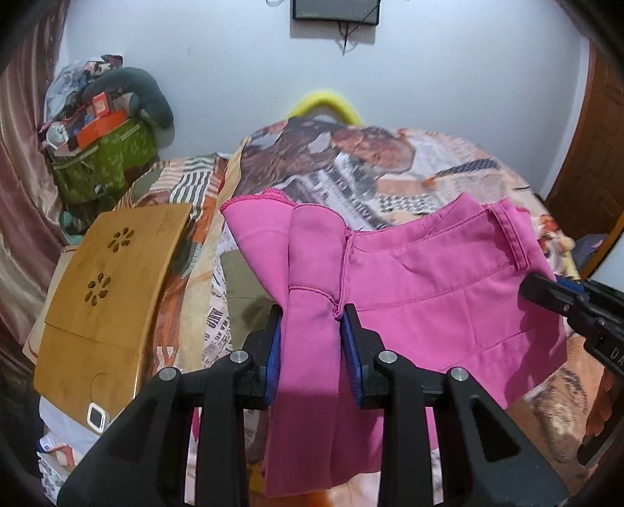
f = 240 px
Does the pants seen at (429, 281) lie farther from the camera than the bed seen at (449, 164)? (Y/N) N
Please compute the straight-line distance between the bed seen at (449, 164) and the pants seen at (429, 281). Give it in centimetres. 46.8 centimetres
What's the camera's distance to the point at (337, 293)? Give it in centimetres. 11.6 centimetres
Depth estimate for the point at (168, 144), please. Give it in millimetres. 1165 millimetres
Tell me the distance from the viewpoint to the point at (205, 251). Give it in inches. 15.6 inches
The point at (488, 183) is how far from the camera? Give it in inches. 17.1 inches
